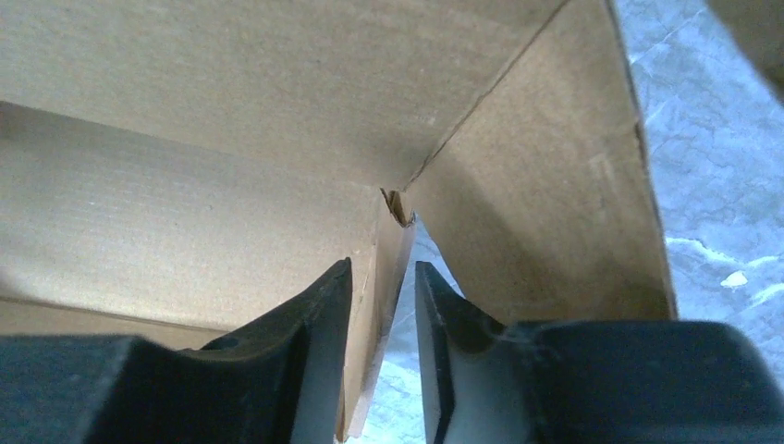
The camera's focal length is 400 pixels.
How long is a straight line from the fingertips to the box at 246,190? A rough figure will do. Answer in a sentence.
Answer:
From the end effector fingertips to the box at 246,190 it is 70 millimeters.
